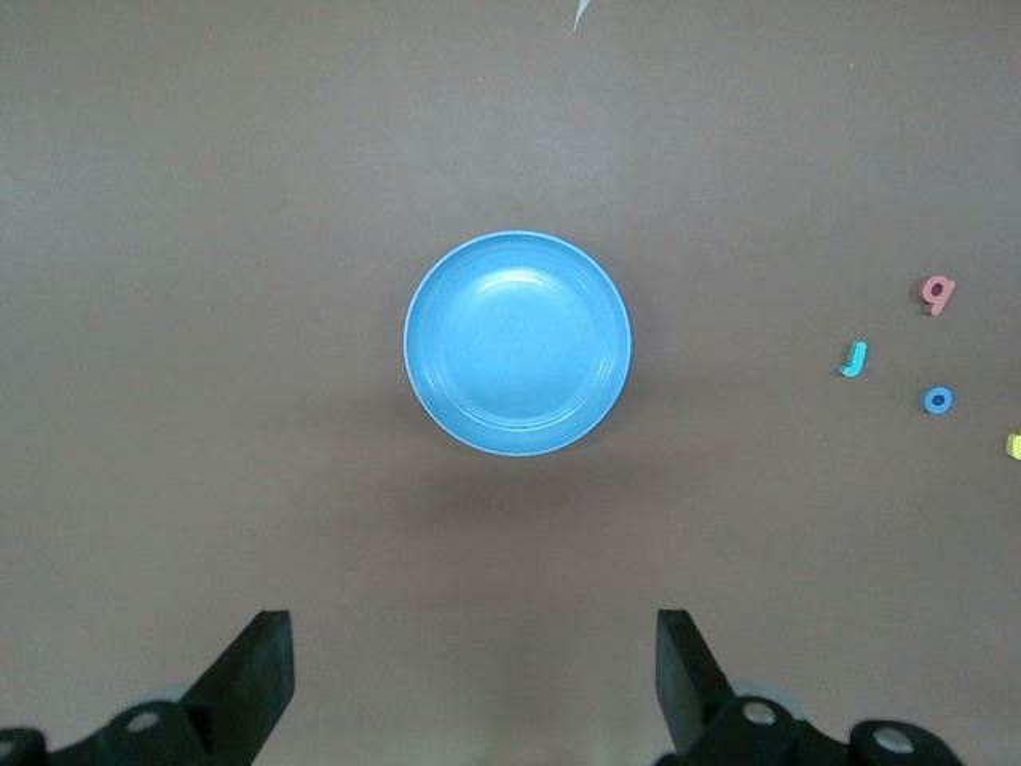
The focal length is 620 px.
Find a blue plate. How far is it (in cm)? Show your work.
Position in the image: (516, 327)
Edge pixels: (404, 343), (630, 343)
Span in the image = 630 - 404 = 226 px
Actual span ≈ 19.7 cm
Distance from the camera = focal length · actual span / span in the image = 620 · 19.7 / 226 = 54.0 cm
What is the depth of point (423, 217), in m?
0.539
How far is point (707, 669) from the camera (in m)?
0.120
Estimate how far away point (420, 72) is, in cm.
51.3
